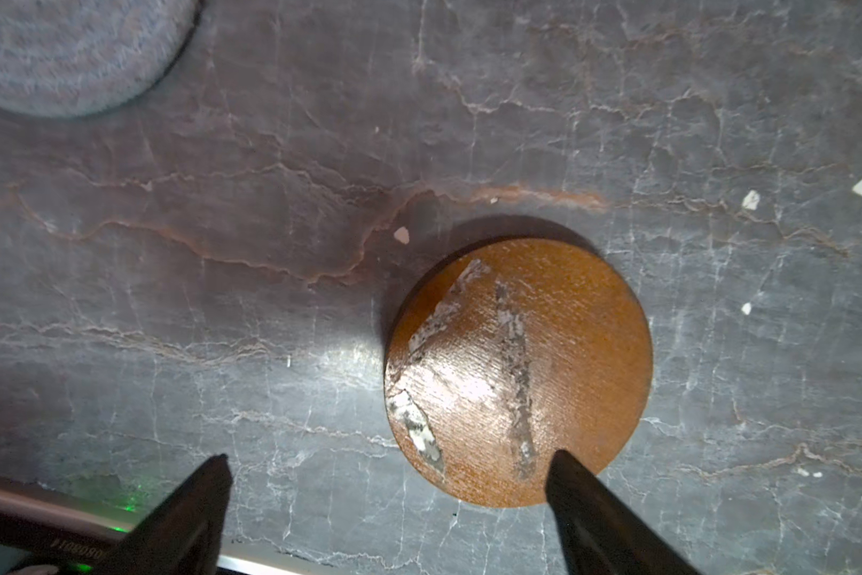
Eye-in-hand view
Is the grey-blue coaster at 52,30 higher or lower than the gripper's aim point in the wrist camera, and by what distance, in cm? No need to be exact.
Up 10 centimeters
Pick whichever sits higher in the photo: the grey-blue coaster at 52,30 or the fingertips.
The grey-blue coaster at 52,30
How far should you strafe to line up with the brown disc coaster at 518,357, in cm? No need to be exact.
Right 5 centimeters
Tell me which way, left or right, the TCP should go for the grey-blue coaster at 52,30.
Left
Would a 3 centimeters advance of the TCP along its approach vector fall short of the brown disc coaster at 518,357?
Yep
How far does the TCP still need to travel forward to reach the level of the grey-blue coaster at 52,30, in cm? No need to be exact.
8 centimeters
